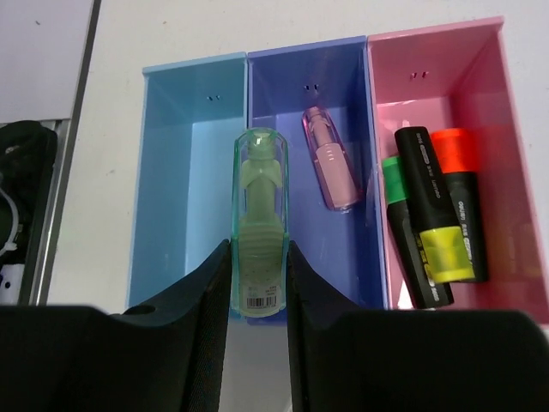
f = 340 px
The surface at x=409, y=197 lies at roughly 22 cm from the camera.
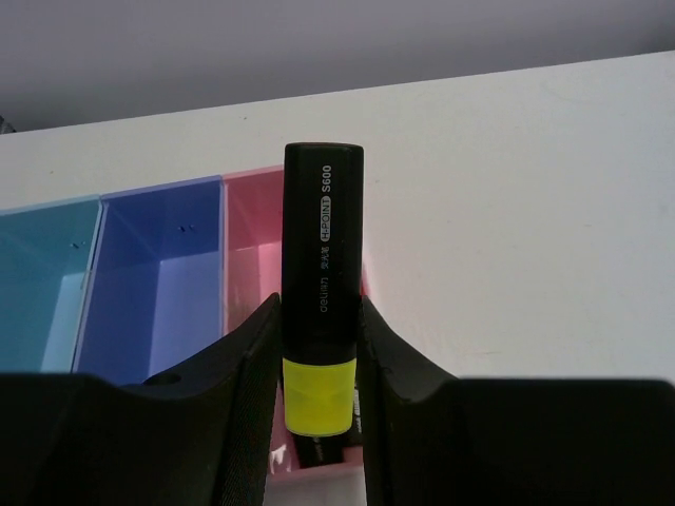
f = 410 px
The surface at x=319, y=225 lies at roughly 13 cm from the camera.
